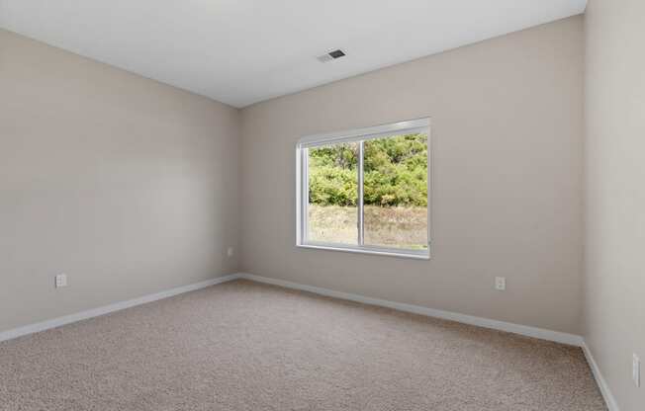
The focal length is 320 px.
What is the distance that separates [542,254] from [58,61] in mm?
4582

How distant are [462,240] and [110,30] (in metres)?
3.56

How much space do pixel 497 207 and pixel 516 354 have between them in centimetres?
116

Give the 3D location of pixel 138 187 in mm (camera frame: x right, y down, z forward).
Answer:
(-2057, -204, 3594)

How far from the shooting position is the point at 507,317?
2771 millimetres

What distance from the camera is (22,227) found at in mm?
2758

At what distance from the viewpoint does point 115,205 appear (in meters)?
3.38

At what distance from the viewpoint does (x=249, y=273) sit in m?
4.71

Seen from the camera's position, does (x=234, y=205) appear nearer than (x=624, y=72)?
No

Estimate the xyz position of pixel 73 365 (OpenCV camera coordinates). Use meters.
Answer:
(-1.72, 1.10, 2.22)

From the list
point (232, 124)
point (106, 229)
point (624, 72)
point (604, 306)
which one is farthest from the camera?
point (232, 124)

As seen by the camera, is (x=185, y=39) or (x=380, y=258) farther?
(x=380, y=258)

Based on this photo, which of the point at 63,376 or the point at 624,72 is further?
the point at 63,376

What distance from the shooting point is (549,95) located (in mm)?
2582

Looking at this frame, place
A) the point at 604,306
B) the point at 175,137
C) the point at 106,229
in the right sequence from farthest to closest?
the point at 175,137 > the point at 106,229 > the point at 604,306

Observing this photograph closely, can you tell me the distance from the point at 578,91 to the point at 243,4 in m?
2.62

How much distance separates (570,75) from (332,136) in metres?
2.27

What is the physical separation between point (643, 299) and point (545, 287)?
1385mm

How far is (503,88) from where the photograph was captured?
2.78 m

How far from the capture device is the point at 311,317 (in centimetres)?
317

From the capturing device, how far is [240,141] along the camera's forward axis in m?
4.81

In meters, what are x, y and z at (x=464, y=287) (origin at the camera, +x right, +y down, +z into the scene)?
(1.31, 0.75, 2.98)

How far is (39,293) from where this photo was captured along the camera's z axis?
112 inches
